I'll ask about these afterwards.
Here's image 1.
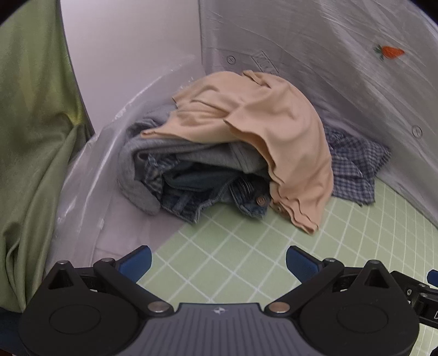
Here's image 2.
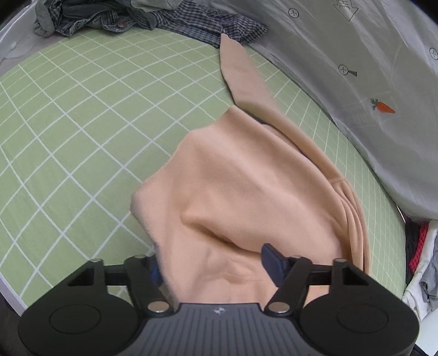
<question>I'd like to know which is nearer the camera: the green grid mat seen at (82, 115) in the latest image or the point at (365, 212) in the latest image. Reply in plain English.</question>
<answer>Of the green grid mat seen at (82, 115) in the latest image and the point at (365, 212) in the latest image, nearest the camera position is the green grid mat seen at (82, 115) in the latest image.</answer>
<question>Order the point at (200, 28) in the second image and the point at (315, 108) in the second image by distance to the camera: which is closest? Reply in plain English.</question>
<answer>In the depth comparison of the point at (200, 28) in the second image and the point at (315, 108) in the second image, the closer one is the point at (200, 28) in the second image.</answer>
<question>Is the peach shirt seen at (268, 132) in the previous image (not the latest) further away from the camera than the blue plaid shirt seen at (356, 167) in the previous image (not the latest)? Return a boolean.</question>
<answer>false</answer>
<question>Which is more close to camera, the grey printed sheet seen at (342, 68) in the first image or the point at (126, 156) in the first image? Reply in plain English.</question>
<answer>Weighing the grey printed sheet seen at (342, 68) in the first image against the point at (126, 156) in the first image for camera distance, the nearer is the point at (126, 156) in the first image.</answer>
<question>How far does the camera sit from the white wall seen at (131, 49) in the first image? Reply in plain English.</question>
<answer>From the look of it, the white wall seen at (131, 49) in the first image is 12.6 inches from the camera.</answer>
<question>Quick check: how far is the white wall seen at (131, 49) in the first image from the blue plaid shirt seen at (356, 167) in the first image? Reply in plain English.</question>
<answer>The direct distance between the white wall seen at (131, 49) in the first image and the blue plaid shirt seen at (356, 167) in the first image works out to 21.0 inches.</answer>
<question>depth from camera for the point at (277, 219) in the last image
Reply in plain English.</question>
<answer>The point at (277, 219) in the last image has a depth from the camera of 7.3 inches.</answer>
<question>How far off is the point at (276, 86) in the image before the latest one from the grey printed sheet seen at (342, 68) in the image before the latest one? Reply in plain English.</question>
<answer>The distance of the grey printed sheet seen at (342, 68) in the image before the latest one from the point at (276, 86) in the image before the latest one is about 10.2 inches.</answer>
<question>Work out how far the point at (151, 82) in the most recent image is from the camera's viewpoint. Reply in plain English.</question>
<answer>From the look of it, the point at (151, 82) in the most recent image is 10.1 inches from the camera.</answer>
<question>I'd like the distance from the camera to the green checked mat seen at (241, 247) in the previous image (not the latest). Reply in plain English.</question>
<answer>The z-distance from the camera to the green checked mat seen at (241, 247) in the previous image (not the latest) is 11.2 inches.</answer>
